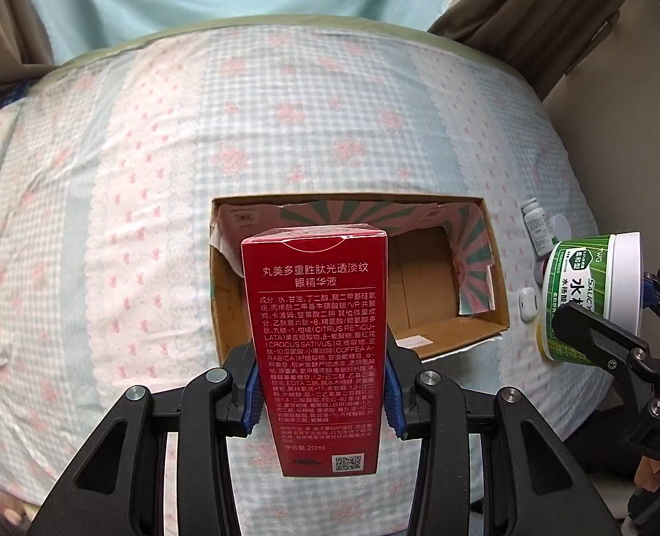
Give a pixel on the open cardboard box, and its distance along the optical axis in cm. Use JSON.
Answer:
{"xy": [483, 321], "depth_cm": 30.9}

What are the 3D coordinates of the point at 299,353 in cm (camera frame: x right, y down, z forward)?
(-0.9, 2.5, 8.0)

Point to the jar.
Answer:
[594,294]

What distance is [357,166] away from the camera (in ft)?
1.25

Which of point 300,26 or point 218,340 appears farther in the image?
point 300,26

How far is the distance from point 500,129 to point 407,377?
614mm

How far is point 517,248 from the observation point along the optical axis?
420 millimetres

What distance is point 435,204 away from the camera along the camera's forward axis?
0.969ft

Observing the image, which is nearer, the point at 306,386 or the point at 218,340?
the point at 306,386

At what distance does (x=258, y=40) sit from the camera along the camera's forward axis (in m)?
0.39

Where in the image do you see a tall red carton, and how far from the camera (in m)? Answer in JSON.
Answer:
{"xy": [316, 340], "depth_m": 0.079}

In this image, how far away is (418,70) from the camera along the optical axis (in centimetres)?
45.1

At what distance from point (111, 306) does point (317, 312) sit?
348mm

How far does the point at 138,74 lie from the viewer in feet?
1.11

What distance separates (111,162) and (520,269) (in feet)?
2.31

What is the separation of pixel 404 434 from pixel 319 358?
3.4cm

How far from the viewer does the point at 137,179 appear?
1.036ft

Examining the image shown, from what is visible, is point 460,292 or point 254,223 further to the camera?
point 460,292

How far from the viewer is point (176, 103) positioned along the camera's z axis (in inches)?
13.61

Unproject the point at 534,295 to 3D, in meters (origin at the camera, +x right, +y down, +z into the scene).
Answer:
(0.358, 0.053, 0.393)
